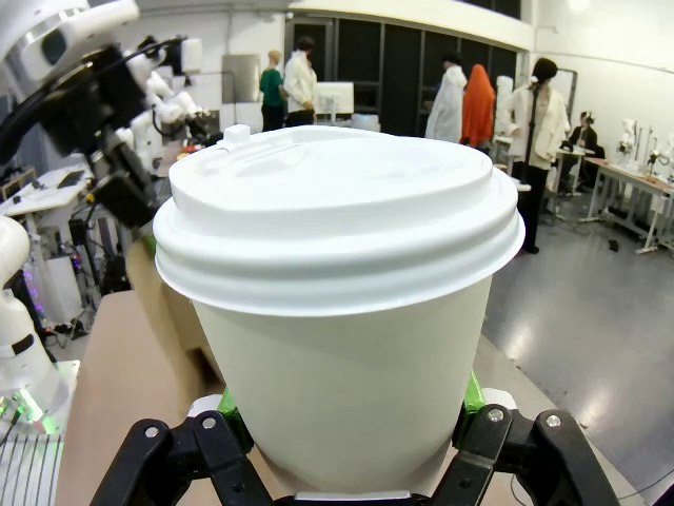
Between pixel column 64, row 90 and pixel column 290, row 75, the more distant from the lens is pixel column 290, row 75.
Of pixel column 98, row 436 and pixel column 389, row 47, nearest the camera position is pixel column 98, row 436.
Between pixel column 67, row 110 and pixel column 228, row 40, the more distant from the lens is pixel column 228, row 40.
By my estimate, pixel column 110, row 265 is 2.1m from the camera.
Between pixel column 228, row 40 and pixel column 67, row 110, the distance is 5.7m.
